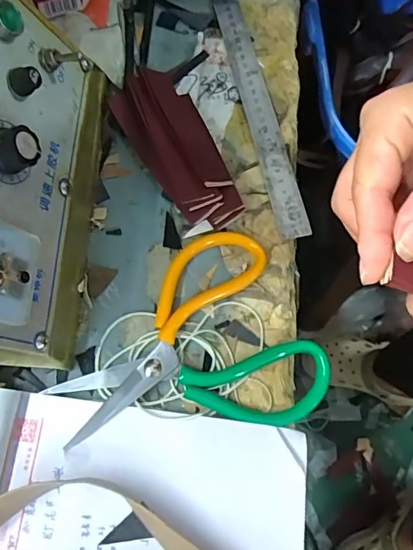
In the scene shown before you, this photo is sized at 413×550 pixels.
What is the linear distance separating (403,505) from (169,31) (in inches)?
35.24

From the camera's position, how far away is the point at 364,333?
103.0cm

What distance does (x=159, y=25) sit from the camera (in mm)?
408

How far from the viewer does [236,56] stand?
0.407 m

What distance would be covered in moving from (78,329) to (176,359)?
0.074m

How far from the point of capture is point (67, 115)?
0.296 meters

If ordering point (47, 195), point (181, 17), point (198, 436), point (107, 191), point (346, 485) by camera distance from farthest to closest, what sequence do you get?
point (346, 485) → point (181, 17) → point (107, 191) → point (198, 436) → point (47, 195)

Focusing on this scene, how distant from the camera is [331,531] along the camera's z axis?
926 mm

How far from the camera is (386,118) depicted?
0.689 ft

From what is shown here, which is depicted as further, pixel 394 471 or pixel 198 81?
pixel 394 471

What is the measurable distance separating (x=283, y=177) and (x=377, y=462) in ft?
2.627

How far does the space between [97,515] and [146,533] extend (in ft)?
0.103

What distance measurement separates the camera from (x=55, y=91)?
0.939ft

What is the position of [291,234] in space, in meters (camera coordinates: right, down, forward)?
(0.066, -0.033, 0.368)

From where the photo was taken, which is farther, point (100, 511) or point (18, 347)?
point (100, 511)

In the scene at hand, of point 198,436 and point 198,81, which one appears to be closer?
point 198,436

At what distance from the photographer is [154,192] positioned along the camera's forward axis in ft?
1.203

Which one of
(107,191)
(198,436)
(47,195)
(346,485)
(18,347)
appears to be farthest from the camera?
(346,485)

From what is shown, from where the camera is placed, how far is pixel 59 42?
285 millimetres

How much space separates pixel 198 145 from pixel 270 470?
0.236 m

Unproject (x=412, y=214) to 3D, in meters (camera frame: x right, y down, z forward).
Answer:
(0.089, -0.027, 0.208)

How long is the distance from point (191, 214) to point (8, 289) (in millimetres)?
154

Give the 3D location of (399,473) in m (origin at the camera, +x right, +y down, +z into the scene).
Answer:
(0.377, 0.387, 0.984)
